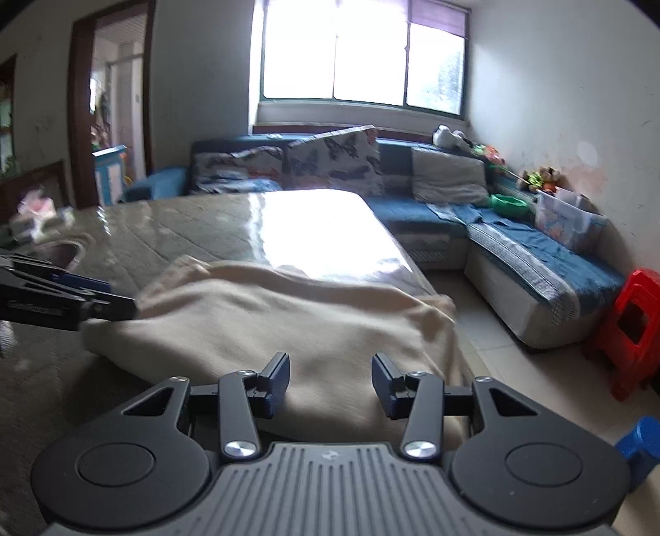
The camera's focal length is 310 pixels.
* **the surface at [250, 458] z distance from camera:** 54 millimeters
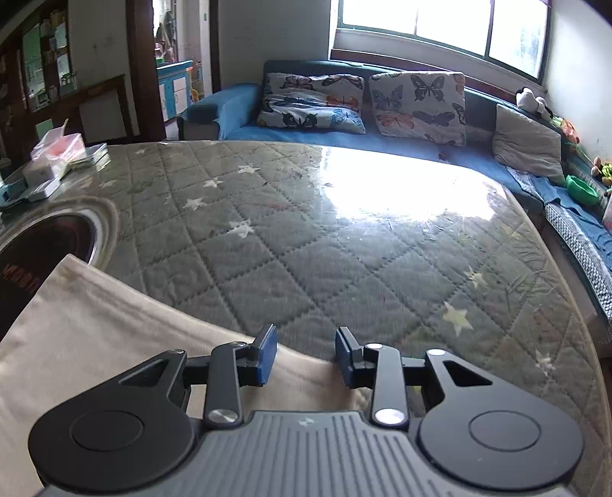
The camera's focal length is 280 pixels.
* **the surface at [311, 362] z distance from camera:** 148 millimeters
